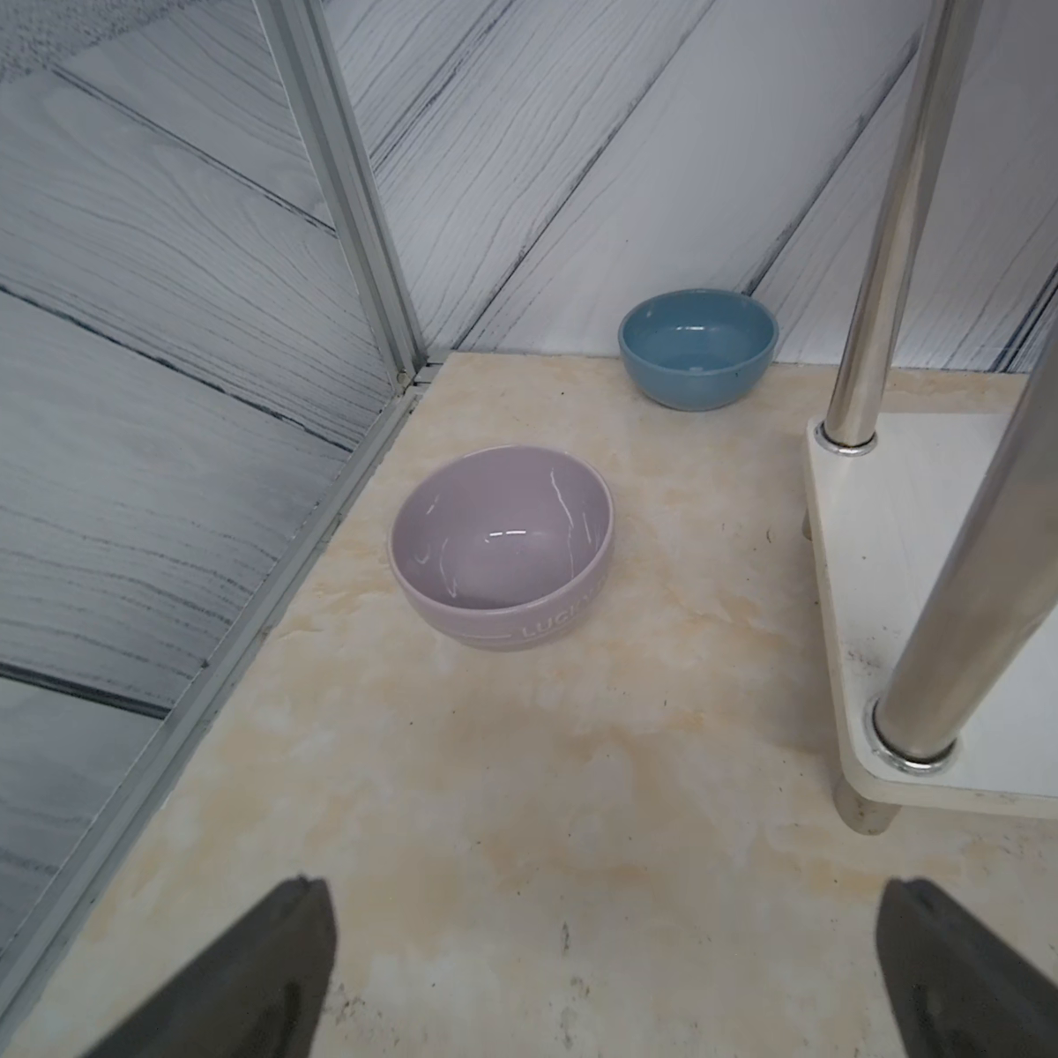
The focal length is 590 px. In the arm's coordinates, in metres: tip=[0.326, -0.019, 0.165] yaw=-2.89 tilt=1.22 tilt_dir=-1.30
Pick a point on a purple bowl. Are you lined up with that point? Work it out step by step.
Purple bowl: at (503, 547)
Spot straight below the gripper: (613, 1036)
Error right in the picture ~ -0.053 m
Error up in the picture ~ 0.207 m
Picture right, in the arm's axes = (cos(yaw), sin(yaw)) = (cos(-2.89), sin(-2.89)) = (-0.969, -0.249)
Picture up, in the arm's axes = (-sin(yaw), cos(yaw)) = (0.249, -0.969)
Move = error right * picture right + error up * picture up = -0.053 * (-0.969, -0.249) + 0.207 * (0.249, -0.969) = (0.103, -0.187) m
Goal = tip + move = (0.326, -0.019) + (0.103, -0.187) = (0.429, -0.206) m
Length of the move = sqrt(0.103**2 + (-0.187)**2) = 0.213 m
Lined up (within 0.02 m)? 0.213 >= 0.02, so no
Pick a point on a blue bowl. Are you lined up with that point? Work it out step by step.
Blue bowl: at (694, 347)
Spot straight below the gripper: (613, 1036)
Error right in the picture ~ 0.081 m
Error up in the picture ~ 0.412 m
Picture right, in the arm's axes = (cos(yaw), sin(yaw)) = (cos(-2.89), sin(-2.89)) = (-0.969, -0.249)
Picture up, in the arm's axes = (-sin(yaw), cos(yaw)) = (0.249, -0.969)
Move = error right * picture right + error up * picture up = 0.081 * (-0.969, -0.249) + 0.412 * (0.249, -0.969) = (0.024, -0.419) m
Goal = tip + move = (0.326, -0.019) + (0.024, -0.419) = (0.350, -0.438) m
Length of the move = sqrt(0.024**2 + (-0.419)**2) = 0.420 m
Lined up (within 0.02 m)? 0.420 >= 0.02, so no
